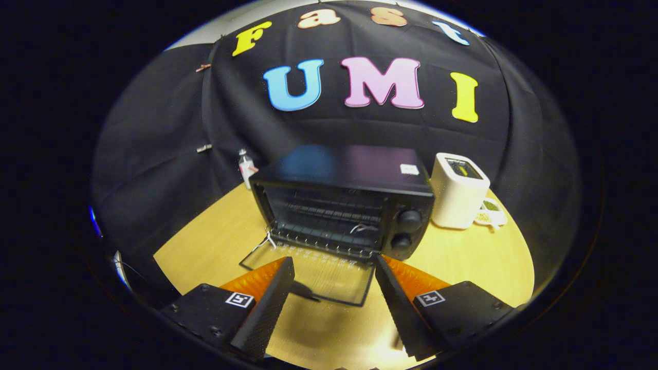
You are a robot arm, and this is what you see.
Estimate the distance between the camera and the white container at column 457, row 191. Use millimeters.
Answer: The depth of the white container at column 457, row 191 is 310 mm.
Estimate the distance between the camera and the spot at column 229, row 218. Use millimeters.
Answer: The depth of the spot at column 229, row 218 is 476 mm.
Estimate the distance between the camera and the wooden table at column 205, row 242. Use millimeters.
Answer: The depth of the wooden table at column 205, row 242 is 386 mm.
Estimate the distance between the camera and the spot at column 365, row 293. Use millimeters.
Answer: The depth of the spot at column 365, row 293 is 250 mm.
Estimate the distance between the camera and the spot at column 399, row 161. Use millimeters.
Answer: The depth of the spot at column 399, row 161 is 303 mm.
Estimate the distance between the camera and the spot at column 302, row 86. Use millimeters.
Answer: The depth of the spot at column 302, row 86 is 621 mm.
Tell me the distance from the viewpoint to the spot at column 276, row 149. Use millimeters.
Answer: Judging by eye, the spot at column 276, row 149 is 807 mm from the camera.
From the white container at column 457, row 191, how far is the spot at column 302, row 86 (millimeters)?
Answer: The direct distance between the white container at column 457, row 191 and the spot at column 302, row 86 works out to 771 mm.
